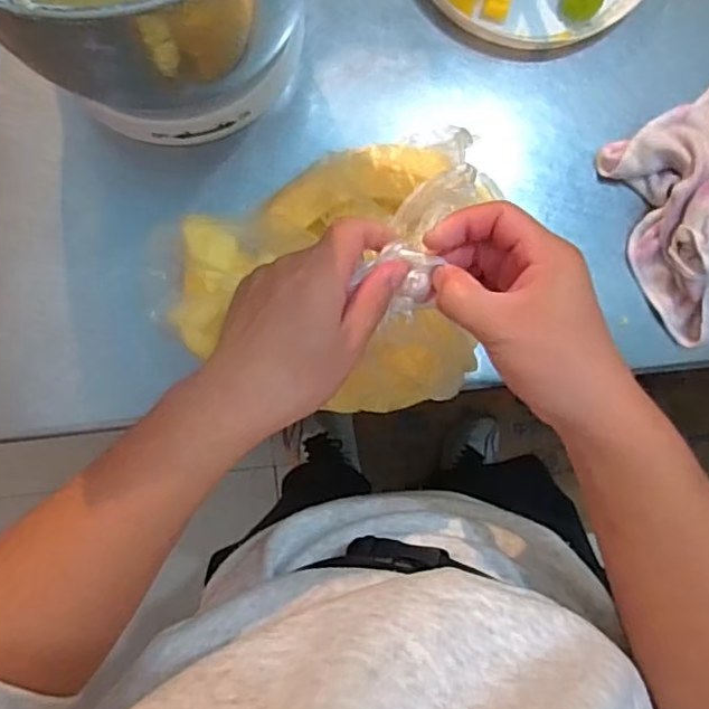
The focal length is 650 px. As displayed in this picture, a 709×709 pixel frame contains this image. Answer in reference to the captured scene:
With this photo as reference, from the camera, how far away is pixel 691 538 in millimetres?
288

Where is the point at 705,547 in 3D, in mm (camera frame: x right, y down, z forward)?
(150, 83, 288)

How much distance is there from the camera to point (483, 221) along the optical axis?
32.6cm

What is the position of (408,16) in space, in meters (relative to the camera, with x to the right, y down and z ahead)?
(0.041, -0.262, 0.493)

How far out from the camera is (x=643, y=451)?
29.1 cm

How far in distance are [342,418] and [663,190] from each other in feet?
2.905

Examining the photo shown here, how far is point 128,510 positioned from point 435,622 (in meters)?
0.144

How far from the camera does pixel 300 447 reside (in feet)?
4.088

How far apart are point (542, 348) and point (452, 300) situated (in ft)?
0.153

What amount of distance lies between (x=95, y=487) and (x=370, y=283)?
0.541ft

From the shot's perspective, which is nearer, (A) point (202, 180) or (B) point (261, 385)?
(B) point (261, 385)

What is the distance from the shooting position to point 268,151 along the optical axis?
0.504 meters

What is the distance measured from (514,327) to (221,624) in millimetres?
221

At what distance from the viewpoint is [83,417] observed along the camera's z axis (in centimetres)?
50.2

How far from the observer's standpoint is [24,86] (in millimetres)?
480

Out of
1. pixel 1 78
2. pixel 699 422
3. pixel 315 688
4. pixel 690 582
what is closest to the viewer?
pixel 315 688

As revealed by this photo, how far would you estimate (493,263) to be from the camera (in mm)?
338

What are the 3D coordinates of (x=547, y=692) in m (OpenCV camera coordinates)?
(0.075, 0.131, 0.260)

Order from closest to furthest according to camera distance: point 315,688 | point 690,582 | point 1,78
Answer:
point 315,688, point 690,582, point 1,78

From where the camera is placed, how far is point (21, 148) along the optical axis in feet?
1.591

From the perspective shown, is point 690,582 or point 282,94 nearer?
point 690,582

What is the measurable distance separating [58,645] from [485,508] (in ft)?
0.935

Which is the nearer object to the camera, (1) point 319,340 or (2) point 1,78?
(1) point 319,340
